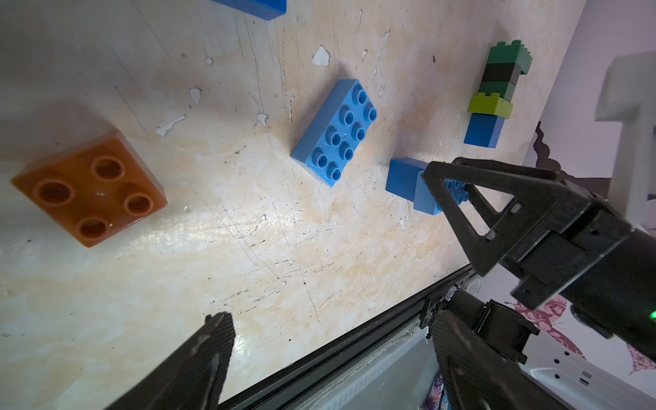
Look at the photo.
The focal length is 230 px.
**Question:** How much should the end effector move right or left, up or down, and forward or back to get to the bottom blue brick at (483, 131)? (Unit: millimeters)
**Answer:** Move 206mm right, 23mm up and 248mm forward.

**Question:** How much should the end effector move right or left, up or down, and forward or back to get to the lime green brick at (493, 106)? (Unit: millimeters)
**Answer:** Move 201mm right, 54mm up and 237mm forward.

